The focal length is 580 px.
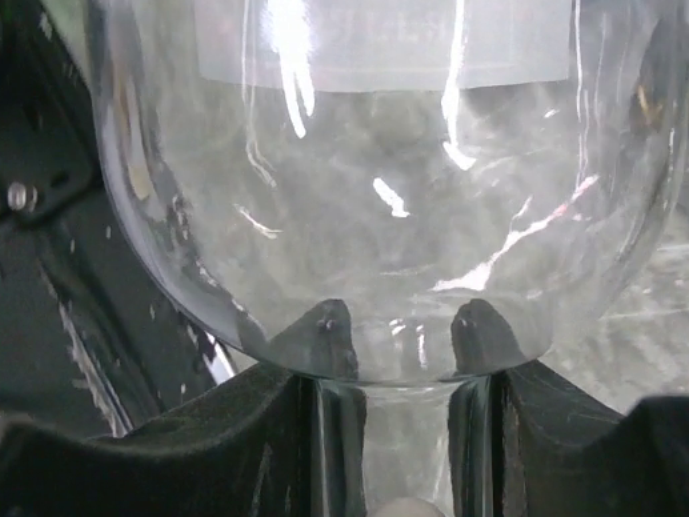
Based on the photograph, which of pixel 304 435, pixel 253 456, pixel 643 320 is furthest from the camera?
pixel 643 320

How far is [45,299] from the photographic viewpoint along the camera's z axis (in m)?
0.316

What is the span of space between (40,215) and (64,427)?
106mm

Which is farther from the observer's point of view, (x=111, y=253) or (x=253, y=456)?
(x=111, y=253)

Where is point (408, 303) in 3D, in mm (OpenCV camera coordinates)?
(11, 8, 98)

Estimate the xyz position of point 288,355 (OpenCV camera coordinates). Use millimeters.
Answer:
(-9, 16, 100)

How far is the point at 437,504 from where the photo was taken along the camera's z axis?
0.311ft

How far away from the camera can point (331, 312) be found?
9.9cm

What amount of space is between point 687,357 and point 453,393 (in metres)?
0.203

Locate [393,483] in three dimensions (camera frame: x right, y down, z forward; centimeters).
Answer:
(0.8, 3.7, 9.5)

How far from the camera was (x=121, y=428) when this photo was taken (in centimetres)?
30.4

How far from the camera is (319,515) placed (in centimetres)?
10.5

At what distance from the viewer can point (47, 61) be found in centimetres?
31.8

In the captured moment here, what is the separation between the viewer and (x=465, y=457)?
9.7 cm

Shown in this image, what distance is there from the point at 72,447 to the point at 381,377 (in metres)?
0.060

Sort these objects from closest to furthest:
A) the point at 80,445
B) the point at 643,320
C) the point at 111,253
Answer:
the point at 80,445, the point at 643,320, the point at 111,253

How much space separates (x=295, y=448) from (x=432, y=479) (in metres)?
0.024

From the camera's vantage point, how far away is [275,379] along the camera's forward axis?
100mm

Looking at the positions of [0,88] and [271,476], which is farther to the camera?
[0,88]

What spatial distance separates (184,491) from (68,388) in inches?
11.30

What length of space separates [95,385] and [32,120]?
5.39 inches

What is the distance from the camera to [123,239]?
31.0cm
